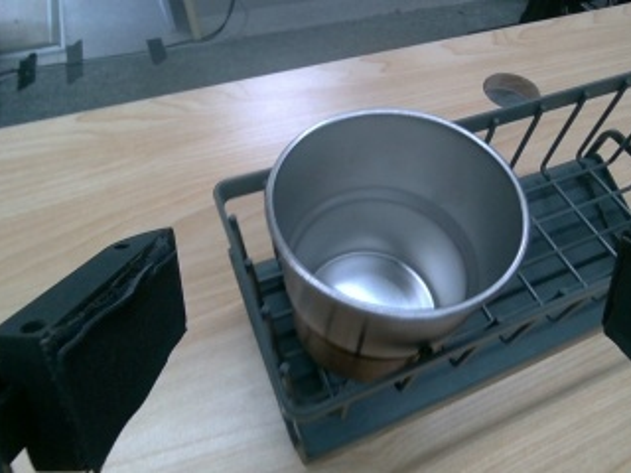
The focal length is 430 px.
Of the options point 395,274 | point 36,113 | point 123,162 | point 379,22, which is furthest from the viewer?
point 379,22

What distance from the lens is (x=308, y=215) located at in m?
0.166

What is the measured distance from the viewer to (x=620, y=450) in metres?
0.201

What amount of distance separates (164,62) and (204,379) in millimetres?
1429

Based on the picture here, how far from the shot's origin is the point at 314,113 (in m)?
0.340

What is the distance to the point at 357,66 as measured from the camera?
1.227 ft

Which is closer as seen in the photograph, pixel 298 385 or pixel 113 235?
pixel 298 385

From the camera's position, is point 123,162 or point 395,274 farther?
point 123,162

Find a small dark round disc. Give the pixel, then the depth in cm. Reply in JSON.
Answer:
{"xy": [511, 89], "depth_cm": 36.5}

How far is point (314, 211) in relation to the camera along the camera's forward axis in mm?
168

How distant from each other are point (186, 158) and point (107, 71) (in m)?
1.309

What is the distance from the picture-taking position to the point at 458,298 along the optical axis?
0.162 meters

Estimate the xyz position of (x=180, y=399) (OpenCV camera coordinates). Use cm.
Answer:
(-6.8, 8.3, 22.2)

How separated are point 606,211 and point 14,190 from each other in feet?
1.235

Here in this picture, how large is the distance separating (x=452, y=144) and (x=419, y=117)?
0.051 ft

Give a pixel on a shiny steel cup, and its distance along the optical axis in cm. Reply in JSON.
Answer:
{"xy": [395, 225], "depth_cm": 17.9}

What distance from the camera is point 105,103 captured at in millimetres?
1316

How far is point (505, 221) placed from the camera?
5.29 inches

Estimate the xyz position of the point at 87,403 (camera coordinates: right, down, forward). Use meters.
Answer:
(-0.032, 0.024, 0.063)
